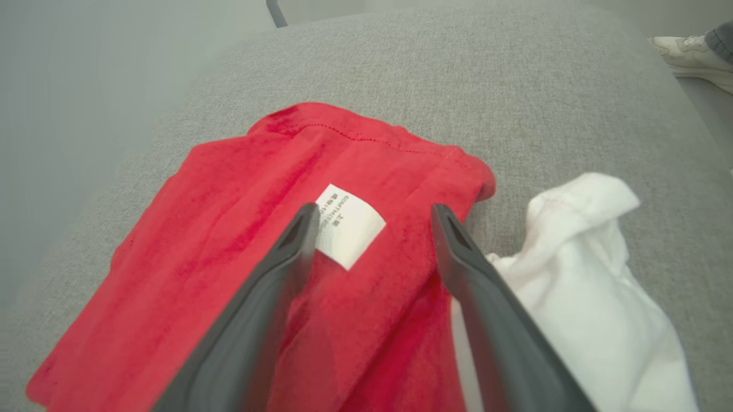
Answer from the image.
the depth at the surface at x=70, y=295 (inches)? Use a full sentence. Seen from the camera, the surface at x=70, y=295 lies at a depth of 6.1 inches.
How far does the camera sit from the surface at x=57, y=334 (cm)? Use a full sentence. Relative to the camera, the surface at x=57, y=334 sits at a depth of 13.7 centimetres.
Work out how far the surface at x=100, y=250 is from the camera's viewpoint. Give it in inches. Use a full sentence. The distance between the lens and the surface at x=100, y=250 is 6.9 inches.
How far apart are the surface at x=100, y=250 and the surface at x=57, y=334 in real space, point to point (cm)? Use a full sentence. Measured point to point, the surface at x=100, y=250 and the surface at x=57, y=334 are 5.6 centimetres apart.
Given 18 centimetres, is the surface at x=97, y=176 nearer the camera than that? No
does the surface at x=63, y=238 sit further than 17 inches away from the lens No
